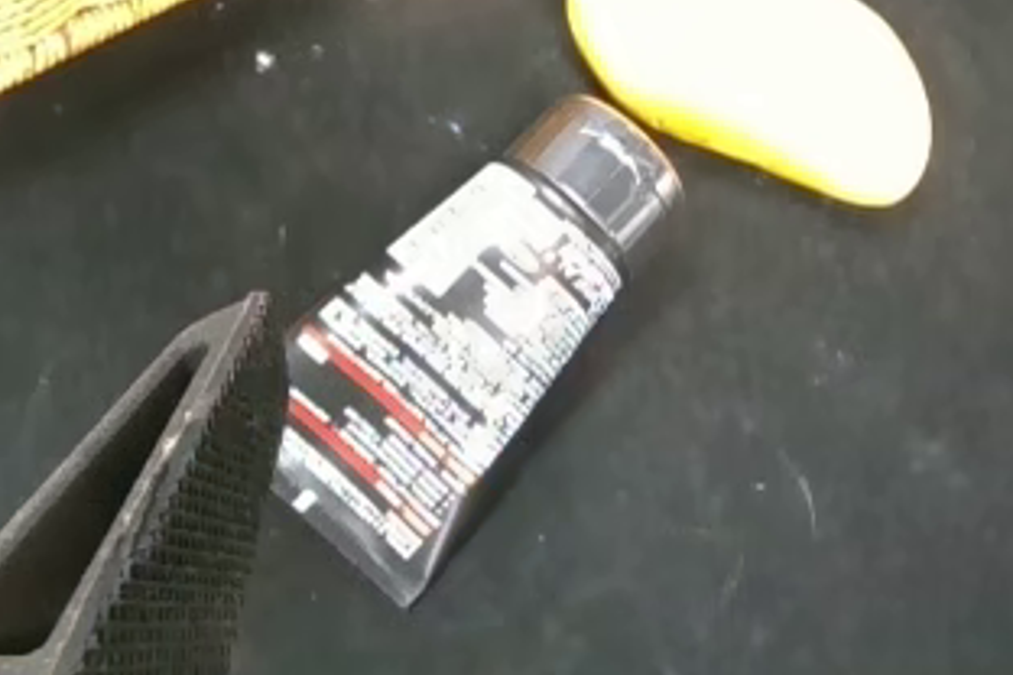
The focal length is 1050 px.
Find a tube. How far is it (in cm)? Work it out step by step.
Location: (430, 352)
Endpoints: (316, 526), (592, 102)
Apparent size = √((592 − 316)² + (526 − 102)²) = 506 px
Actual size ≈ 13.0 cm
Distance from the camera = focal length × actual size / apparent size = 1050 × 13.0 / 506 = 27.0 cm
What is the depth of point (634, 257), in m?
0.28
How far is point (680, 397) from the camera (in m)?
0.30
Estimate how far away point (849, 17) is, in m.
0.31
